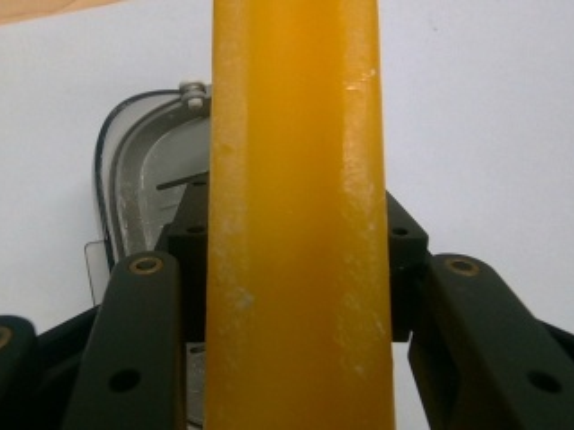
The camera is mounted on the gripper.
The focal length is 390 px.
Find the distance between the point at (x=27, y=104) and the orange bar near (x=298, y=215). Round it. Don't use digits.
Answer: Seventeen centimetres.
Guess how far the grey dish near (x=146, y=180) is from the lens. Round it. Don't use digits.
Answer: Fifteen centimetres.
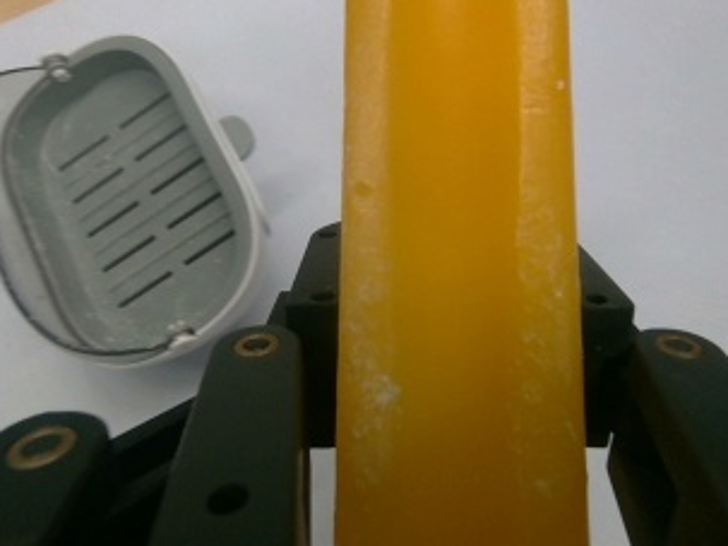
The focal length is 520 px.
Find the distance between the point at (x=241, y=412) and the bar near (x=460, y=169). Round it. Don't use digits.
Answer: Four centimetres.
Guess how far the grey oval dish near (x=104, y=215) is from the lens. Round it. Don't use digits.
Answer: Twenty-one centimetres.
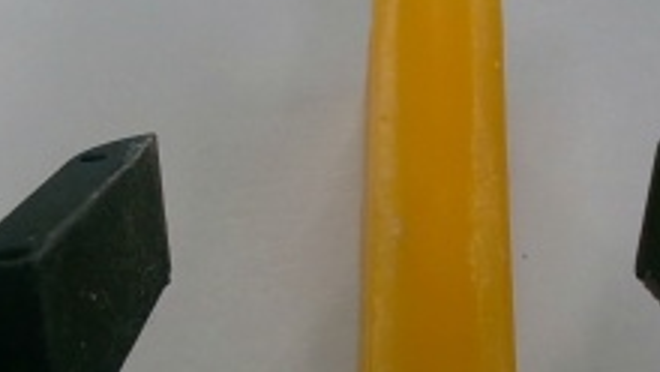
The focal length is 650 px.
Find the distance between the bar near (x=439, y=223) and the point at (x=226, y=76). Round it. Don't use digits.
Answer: Eleven centimetres.
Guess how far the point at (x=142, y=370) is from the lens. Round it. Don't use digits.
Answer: Nineteen centimetres.
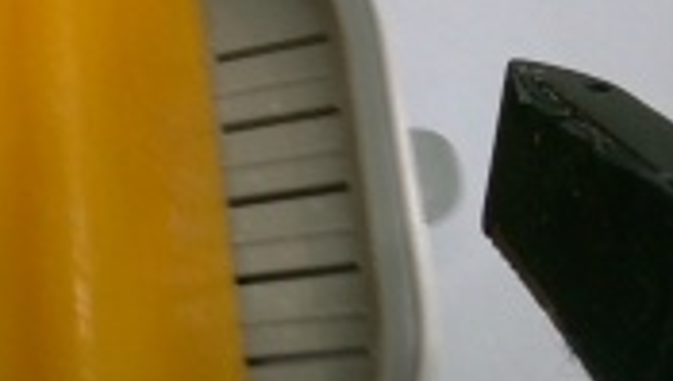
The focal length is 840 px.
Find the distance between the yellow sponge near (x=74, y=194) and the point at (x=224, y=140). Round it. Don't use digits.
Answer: Six centimetres.
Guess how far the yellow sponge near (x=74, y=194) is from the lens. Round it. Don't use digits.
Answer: Twelve centimetres.
